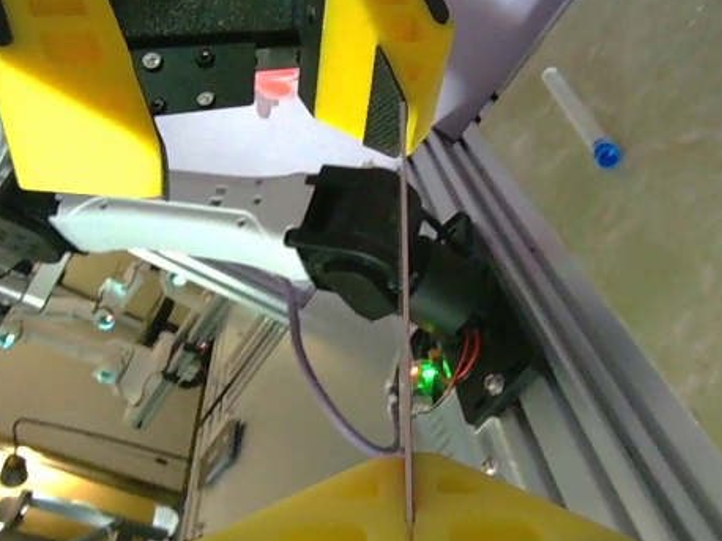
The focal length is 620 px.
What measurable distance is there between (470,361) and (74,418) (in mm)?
3313

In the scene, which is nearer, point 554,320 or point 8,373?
point 554,320

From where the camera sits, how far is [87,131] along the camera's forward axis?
0.123 metres

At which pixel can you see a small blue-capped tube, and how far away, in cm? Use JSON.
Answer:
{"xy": [582, 120], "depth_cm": 44.2}

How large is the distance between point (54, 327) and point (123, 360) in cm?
15.1

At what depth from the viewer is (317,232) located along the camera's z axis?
390mm

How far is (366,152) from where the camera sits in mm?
739

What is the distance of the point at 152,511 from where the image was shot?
3.482 metres

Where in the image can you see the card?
[407, 341]

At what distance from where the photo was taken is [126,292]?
1.240 metres

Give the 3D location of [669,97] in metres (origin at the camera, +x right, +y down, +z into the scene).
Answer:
(0.202, -0.114, 0.385)

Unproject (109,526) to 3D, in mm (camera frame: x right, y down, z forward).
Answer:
(-1341, 1364, 3398)

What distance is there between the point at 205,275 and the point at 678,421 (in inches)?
24.30

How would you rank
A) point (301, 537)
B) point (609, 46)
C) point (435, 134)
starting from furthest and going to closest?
point (435, 134), point (609, 46), point (301, 537)

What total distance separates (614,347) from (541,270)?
0.344ft

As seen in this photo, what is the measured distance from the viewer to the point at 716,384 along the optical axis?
27.4 cm

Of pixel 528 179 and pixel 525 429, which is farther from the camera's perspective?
pixel 528 179

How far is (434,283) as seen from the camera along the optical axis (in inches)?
16.68

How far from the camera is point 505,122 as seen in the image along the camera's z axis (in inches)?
22.49
